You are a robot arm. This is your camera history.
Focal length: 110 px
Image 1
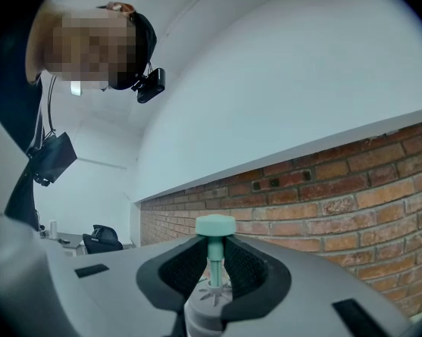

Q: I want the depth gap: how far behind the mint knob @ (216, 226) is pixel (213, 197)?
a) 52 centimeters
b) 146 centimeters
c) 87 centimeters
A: a)
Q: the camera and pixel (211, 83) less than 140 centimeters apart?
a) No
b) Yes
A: b)
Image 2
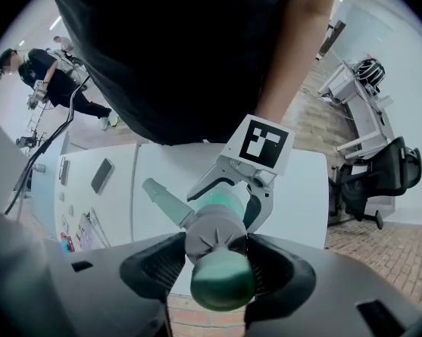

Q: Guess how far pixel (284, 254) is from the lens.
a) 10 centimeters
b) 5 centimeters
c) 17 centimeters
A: b)
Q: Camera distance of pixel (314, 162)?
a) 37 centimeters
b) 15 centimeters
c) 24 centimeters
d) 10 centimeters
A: a)
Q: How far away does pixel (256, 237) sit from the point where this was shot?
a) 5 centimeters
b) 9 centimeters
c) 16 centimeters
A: b)
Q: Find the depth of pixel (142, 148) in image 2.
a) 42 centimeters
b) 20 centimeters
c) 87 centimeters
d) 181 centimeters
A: a)
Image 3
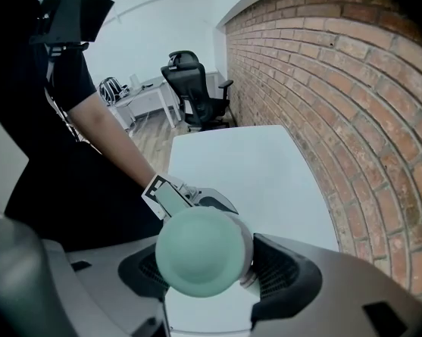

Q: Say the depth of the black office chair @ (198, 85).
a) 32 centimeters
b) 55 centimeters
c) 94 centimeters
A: c)
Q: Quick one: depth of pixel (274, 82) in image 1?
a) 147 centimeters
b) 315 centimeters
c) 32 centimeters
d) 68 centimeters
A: c)
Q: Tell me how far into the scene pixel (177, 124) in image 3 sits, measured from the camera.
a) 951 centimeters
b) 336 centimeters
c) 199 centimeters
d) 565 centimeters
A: c)
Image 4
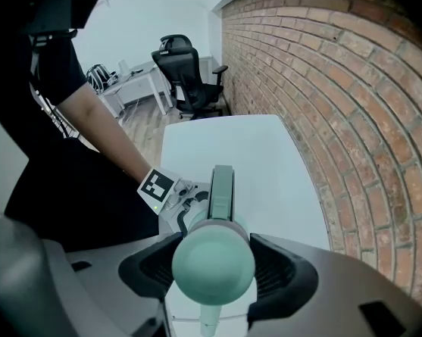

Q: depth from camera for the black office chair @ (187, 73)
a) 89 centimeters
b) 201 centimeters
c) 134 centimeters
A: a)
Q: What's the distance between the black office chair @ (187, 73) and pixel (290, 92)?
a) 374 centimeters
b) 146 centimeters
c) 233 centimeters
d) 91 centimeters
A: d)
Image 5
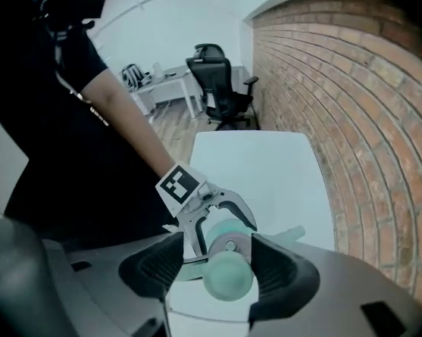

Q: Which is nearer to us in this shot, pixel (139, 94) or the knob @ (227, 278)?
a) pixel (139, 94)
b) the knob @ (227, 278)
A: b)
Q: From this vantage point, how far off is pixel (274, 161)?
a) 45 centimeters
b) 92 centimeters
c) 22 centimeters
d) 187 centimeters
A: a)
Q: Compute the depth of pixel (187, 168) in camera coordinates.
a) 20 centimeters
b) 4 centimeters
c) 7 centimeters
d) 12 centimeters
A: a)
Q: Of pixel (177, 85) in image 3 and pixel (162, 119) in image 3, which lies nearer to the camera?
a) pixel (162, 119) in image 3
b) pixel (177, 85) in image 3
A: b)
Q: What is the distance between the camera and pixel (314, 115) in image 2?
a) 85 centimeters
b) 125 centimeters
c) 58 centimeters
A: b)
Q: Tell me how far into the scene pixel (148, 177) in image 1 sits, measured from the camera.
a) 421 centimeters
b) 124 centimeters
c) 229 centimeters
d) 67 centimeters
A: b)
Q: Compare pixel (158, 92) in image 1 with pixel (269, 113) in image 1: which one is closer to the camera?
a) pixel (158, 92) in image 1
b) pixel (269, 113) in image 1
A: a)
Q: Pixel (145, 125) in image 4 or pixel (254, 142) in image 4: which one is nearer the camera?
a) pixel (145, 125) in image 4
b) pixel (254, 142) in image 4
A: b)
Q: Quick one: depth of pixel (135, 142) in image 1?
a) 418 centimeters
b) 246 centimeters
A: b)
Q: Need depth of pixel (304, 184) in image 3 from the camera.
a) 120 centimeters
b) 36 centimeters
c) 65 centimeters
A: b)
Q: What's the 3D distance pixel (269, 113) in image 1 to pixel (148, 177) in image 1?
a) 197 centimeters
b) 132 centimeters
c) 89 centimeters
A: b)
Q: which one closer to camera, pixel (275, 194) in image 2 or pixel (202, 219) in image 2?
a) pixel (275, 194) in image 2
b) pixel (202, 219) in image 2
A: b)
